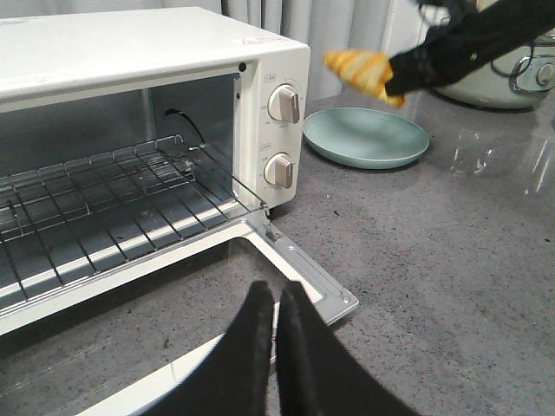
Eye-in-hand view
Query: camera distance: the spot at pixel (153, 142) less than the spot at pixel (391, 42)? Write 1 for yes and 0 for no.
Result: 1
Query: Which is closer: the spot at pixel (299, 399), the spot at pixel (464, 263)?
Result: the spot at pixel (299, 399)
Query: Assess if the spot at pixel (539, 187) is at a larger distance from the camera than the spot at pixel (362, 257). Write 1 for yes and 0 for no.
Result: 1
